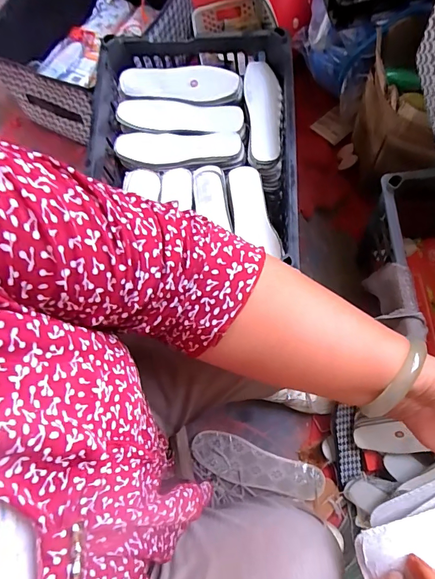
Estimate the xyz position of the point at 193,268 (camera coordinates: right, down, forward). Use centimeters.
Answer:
(-1.4, -1.2, 28.2)

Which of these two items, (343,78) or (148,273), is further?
(343,78)

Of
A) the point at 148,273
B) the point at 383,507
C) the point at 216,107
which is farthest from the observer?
the point at 216,107

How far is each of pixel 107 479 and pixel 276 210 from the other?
2.271 feet

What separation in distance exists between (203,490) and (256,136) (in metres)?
0.612

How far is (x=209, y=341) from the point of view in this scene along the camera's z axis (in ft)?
0.945

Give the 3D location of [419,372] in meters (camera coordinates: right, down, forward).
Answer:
(0.151, 0.062, 0.266)

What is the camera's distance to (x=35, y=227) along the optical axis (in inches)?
8.50

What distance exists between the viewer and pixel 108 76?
83.5 cm

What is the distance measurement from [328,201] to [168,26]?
559 millimetres

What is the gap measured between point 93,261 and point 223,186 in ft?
1.787

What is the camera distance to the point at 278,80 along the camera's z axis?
78.7cm

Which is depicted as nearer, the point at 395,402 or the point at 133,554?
the point at 133,554

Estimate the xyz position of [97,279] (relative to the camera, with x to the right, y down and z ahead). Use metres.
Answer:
(-0.069, -0.003, 0.245)

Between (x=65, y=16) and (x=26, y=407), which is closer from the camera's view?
(x=26, y=407)

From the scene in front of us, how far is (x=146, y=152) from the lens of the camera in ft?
2.682

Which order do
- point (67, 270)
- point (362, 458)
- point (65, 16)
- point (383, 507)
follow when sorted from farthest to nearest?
1. point (65, 16)
2. point (362, 458)
3. point (383, 507)
4. point (67, 270)

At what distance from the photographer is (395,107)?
2.228 ft

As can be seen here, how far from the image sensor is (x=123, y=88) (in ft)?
2.737

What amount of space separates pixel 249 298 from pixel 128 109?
0.669 meters

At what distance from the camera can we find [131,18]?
1.188m

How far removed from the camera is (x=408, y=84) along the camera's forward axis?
0.750 metres
